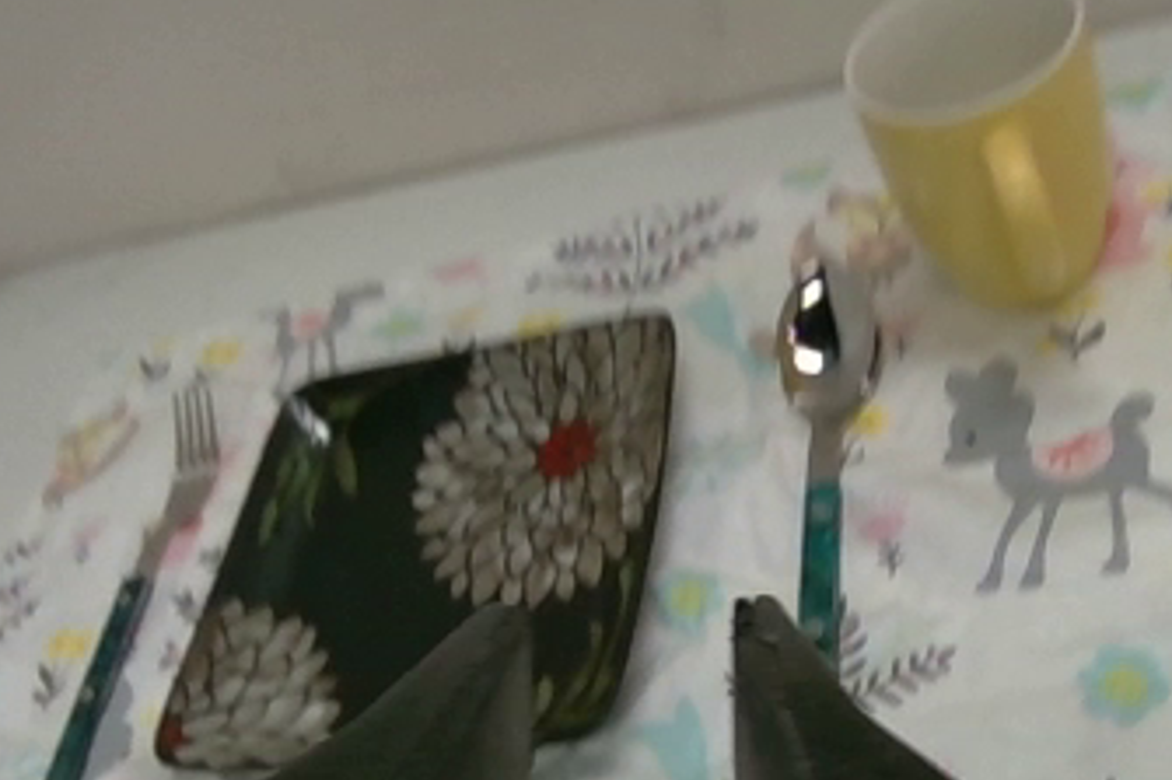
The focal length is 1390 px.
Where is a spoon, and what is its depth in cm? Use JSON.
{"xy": [830, 344], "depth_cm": 50.4}
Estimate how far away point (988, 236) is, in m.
0.470
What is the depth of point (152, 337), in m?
0.735
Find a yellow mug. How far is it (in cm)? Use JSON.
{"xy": [1002, 36], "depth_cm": 47.9}
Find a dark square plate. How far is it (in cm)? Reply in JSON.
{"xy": [428, 491], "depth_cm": 56.0}
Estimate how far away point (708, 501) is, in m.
0.503
